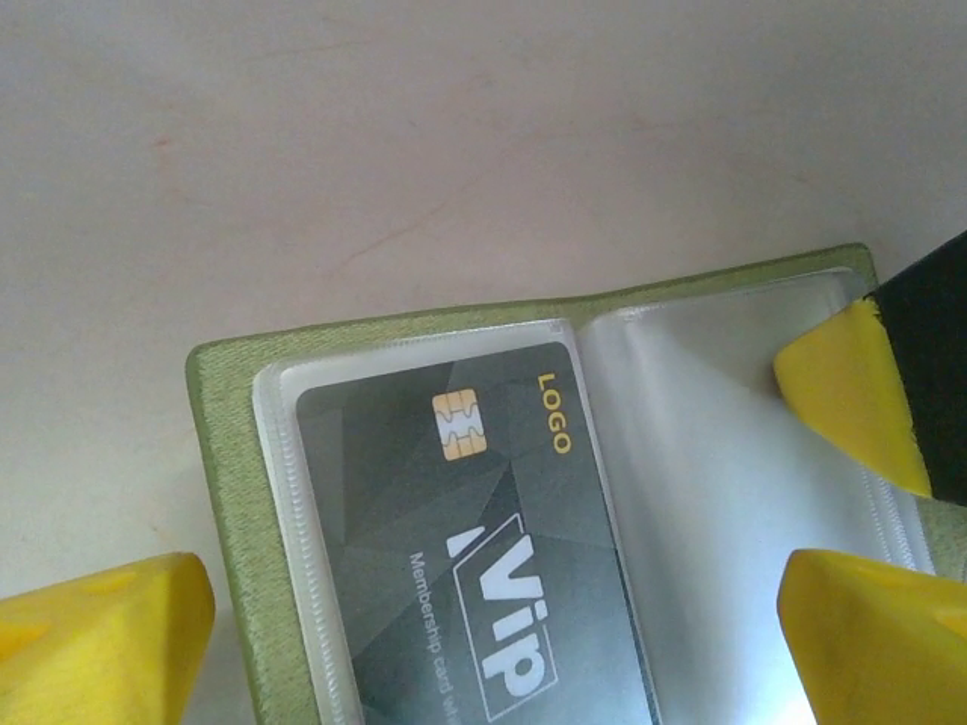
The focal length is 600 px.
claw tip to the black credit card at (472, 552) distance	8 millimeters
